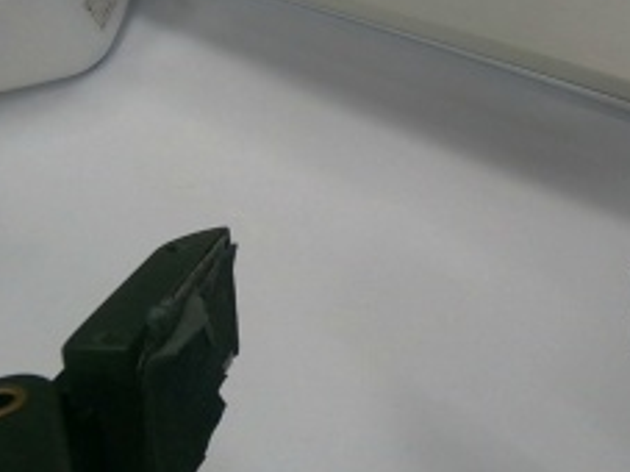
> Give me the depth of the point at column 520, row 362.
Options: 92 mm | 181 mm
181 mm
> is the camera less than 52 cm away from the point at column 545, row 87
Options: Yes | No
Yes
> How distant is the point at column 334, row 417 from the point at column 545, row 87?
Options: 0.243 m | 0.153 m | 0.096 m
0.153 m
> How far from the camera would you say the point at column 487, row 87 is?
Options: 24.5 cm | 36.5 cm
24.5 cm
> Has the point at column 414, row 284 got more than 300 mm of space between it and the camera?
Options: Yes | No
No
